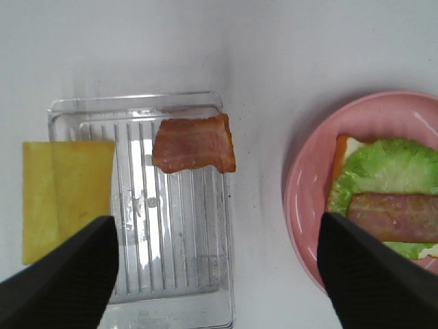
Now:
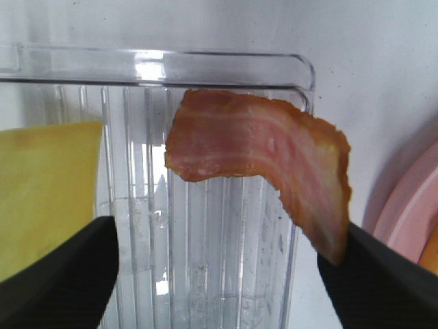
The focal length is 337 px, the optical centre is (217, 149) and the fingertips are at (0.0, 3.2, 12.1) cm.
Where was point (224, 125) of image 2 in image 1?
[185, 138]
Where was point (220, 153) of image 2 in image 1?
[185, 155]
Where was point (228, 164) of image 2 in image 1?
[190, 161]
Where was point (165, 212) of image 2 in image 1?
[154, 198]
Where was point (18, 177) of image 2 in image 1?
[72, 166]
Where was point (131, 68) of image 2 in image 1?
[129, 107]
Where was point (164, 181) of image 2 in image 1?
[153, 178]
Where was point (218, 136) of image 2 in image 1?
[182, 145]
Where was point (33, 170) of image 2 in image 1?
[78, 165]
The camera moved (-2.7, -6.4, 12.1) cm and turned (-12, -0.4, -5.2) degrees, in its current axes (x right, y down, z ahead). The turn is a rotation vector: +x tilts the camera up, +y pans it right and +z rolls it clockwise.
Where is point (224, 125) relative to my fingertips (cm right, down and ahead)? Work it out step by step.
Match in image 1: (185, 138)
Lens distortion: small
Corrected for the turn = (185, 138) rotated by (12, 0.4, 5.2) degrees = (191, 63)
Parallax in y = 63 - 125 = -62 px
Pixels from centre = 63 - 149 = -86 px
Depth = (focal length * move down - pixels from centre * move ahead) / parallax = (337 * (-6.4) - (-86) * 12.1) / (-62) = (-2156.8 - (-1040.6)) / (-62) = -1116.2 / (-62) = 18.0 cm
Right of the camera = (x - centre x) * depth / focal length = (224 - 217) * 18.0 / 337 = 0.4 cm
Down from the camera = (y - centre y) * depth / focal length = (125 - 149) * 18.0 / 337 = -1.3 cm
From the fingertips = (right, down, depth) - fingertips = (0.4, -1.3, 18.0) - (0.0, 3.2, 12.1) = (0.4, -4.5, 5.9) cm
Between the fingers? no
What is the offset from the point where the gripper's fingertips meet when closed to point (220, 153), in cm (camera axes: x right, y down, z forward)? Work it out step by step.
Match in image 1: (185, 155)
Lens distortion: small
Corrected for the turn = (185, 155) rotated by (12, 0.4, 5.2) degrees = (190, 81)
Parallax in y = 81 - 153 = -72 px
Pixels from centre = 81 - 149 = -68 px
Depth = (focal length * move down - pixels from centre * move ahead) / parallax = (337 * (-6.4) - (-68) * 12.1) / (-72) = (-2156.8 - (-822.8)) / (-72) = -1334 / (-72) = 18.5 cm
Right of the camera = (x - centre x) * depth / focal length = (220 - 217) * 18.5 / 337 = 0.2 cm
Down from the camera = (y - centre y) * depth / focal length = (153 - 149) * 18.5 / 337 = 0.2 cm
From the fingertips = (right, down, depth) - fingertips = (0.2, 0.2, 18.5) - (0.0, 3.2, 12.1) = (0.2, -3.0, 6.4) cm
Between the fingers? no
